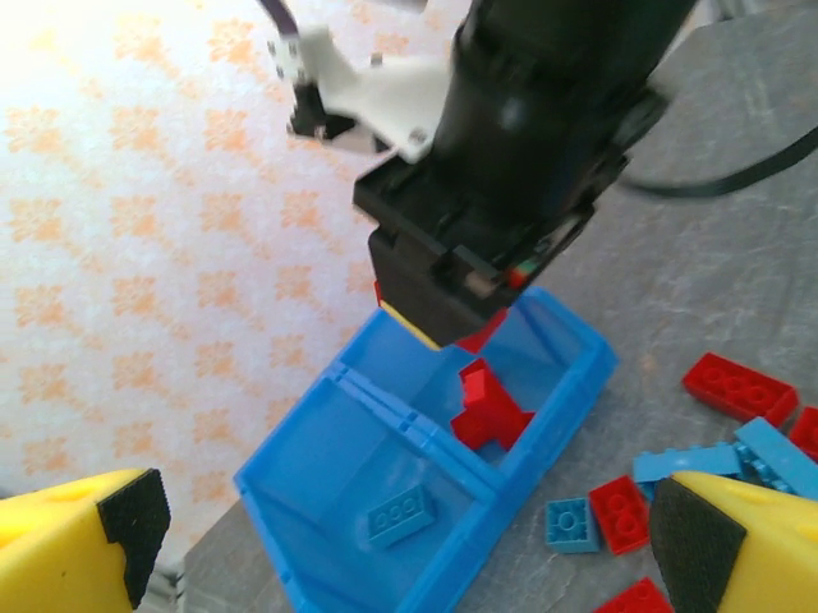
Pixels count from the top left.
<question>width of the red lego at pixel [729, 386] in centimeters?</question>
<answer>3.7</answer>
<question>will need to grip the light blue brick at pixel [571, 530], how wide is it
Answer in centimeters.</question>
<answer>3.7</answer>
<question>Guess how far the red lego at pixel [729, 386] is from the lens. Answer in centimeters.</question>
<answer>36.1</answer>
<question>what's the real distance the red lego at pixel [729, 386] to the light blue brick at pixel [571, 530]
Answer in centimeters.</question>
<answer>15.5</answer>
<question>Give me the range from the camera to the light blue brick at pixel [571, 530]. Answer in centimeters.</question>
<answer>35.8</answer>
